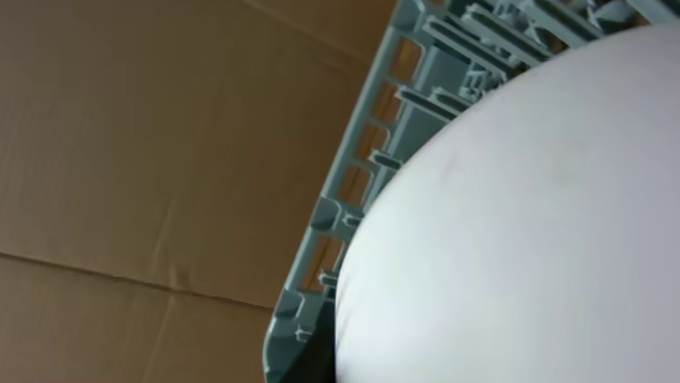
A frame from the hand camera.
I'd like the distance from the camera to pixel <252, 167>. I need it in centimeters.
Close to 53.3 cm.

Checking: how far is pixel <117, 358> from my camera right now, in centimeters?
Roughly 55.4 cm from the viewpoint.

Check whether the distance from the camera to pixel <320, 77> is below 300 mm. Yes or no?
No.

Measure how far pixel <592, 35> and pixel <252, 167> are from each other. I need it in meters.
0.411 m

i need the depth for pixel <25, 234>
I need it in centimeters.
Around 48.1 cm.

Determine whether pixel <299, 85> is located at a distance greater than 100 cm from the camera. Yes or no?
No.

